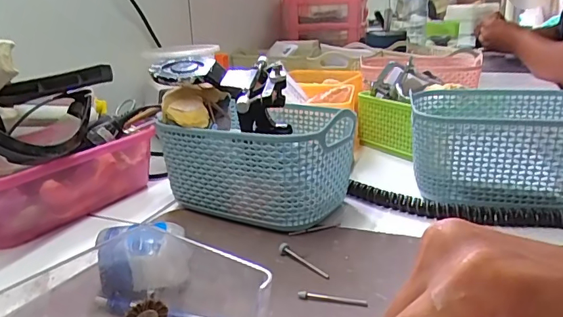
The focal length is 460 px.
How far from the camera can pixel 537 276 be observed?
156 mm

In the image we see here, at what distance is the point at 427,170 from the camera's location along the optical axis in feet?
1.353

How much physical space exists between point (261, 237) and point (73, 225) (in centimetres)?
17.4

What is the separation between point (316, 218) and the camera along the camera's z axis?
1.234ft

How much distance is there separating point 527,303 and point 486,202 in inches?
10.81

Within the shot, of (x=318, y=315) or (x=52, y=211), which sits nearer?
(x=318, y=315)

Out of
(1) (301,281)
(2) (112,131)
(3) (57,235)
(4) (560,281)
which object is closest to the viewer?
(4) (560,281)

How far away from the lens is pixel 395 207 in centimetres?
41.6

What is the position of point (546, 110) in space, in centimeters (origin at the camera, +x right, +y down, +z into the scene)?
(26.2, -4.7, 46.9)

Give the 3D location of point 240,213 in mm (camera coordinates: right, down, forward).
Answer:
(-34, 45, 382)

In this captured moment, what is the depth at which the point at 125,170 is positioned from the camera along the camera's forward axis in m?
0.448

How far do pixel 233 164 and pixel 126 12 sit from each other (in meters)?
0.379

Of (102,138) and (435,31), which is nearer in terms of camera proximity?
(102,138)

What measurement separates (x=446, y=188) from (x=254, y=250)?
6.96 inches

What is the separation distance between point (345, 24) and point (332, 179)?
805mm

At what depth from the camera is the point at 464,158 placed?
39.2cm

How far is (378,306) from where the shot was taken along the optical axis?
285 millimetres

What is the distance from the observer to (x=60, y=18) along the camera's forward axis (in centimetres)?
64.9

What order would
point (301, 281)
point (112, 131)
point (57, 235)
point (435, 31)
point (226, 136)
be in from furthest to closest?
1. point (435, 31)
2. point (112, 131)
3. point (57, 235)
4. point (226, 136)
5. point (301, 281)

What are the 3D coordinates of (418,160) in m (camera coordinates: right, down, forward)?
(0.123, 0.002, 0.423)

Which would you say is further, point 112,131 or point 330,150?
point 112,131

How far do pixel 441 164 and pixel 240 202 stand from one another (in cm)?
17.4

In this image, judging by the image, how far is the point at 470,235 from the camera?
171 mm
